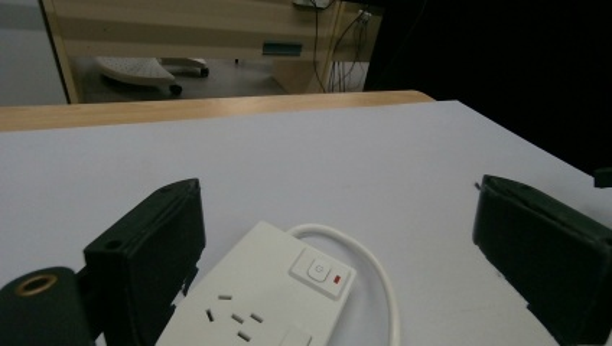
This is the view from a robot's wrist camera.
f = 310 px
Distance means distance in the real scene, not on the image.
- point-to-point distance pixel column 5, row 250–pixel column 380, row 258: 28 cm
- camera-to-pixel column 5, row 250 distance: 21 cm
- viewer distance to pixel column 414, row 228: 31 cm
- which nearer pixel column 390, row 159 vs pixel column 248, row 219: pixel column 248, row 219
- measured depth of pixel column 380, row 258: 27 cm
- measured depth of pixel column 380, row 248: 28 cm
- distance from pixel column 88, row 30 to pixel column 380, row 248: 137 cm
